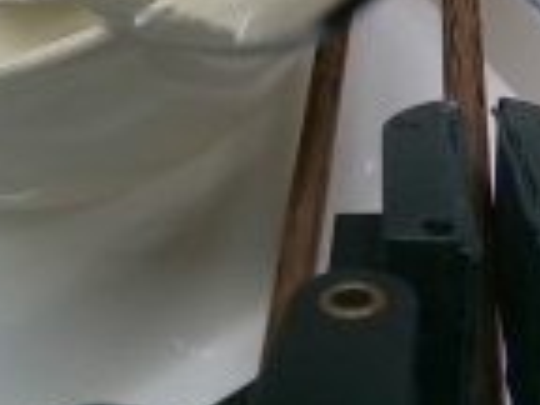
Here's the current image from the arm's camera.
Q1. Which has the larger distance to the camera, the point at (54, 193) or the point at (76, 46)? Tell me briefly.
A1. The point at (54, 193), I'd say.

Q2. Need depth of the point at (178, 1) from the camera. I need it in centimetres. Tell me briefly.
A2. It's roughly 9.2 cm from the lens.

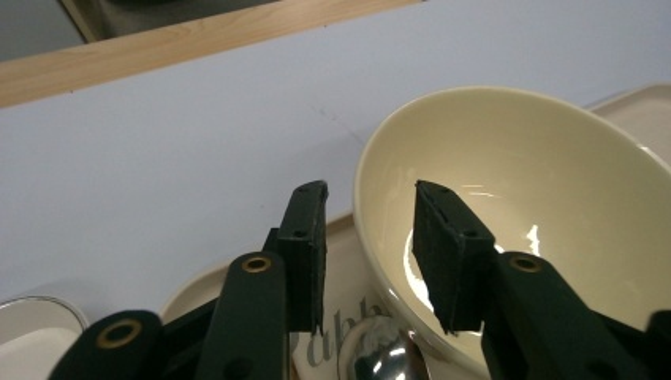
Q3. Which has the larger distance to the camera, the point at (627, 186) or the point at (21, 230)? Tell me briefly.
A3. The point at (21, 230), I'd say.

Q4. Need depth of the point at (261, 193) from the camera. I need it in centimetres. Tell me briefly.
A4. It's roughly 19.3 cm from the lens.

